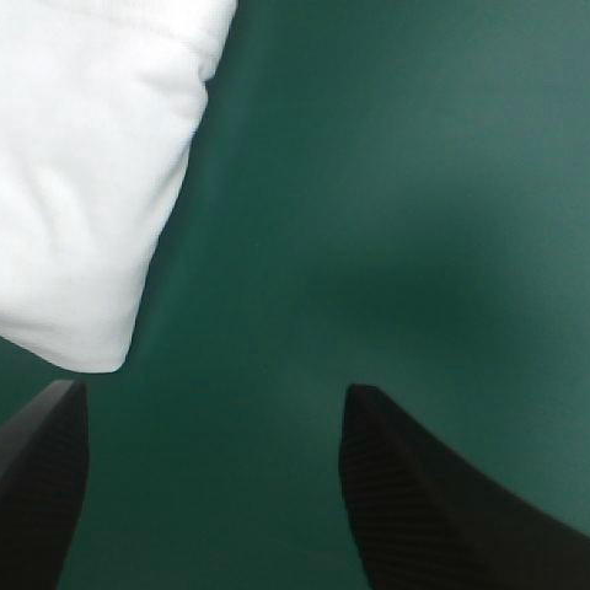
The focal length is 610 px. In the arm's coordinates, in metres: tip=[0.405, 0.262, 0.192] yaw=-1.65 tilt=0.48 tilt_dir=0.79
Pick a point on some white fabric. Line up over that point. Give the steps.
White fabric: at (3, 140)
Where the gripper would land: (317, 342)
Offset right in the image ≈ -0.112 m
Offset up in the image ≈ 0.070 m
Image right, in the arm's axes = (cos(yaw), sin(yaw)) = (cos(-1.65), sin(-1.65)) = (-0.079, -0.997)
Image up, in the arm's axes = (-sin(yaw), cos(yaw)) = (0.997, -0.079)
Move = offset right × image right + offset up × image up = -0.112 × (-0.079, -0.997) + 0.070 × (0.997, -0.079) = (0.079, 0.106) m
New position = tip + move = (0.405, 0.262) + (0.079, 0.106) = (0.484, 0.368) m
Distance to move = √(0.079² + 0.106²) = 0.132 m
Lined up before the move (within 0.02 m)? 0.132 ≥ 0.02, so no
